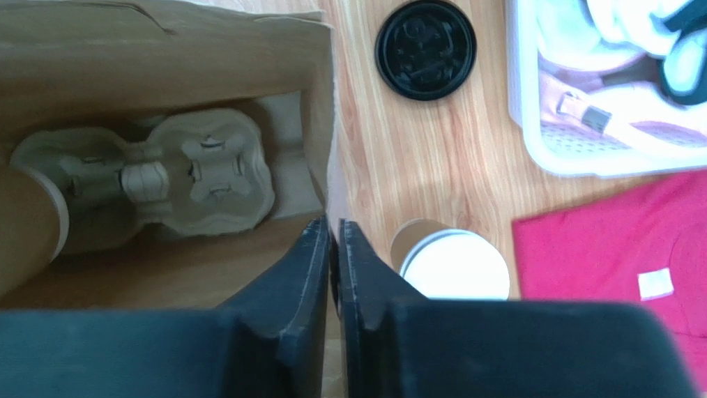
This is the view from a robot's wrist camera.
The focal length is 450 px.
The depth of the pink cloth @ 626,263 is 19.2 inches.
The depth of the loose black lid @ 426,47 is 16.1 inches.
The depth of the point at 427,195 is 18.1 inches.
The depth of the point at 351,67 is 16.7 inches.
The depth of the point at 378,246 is 18.2 inches.
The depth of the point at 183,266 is 14.1 inches.
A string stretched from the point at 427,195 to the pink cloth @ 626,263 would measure 8.9 inches.
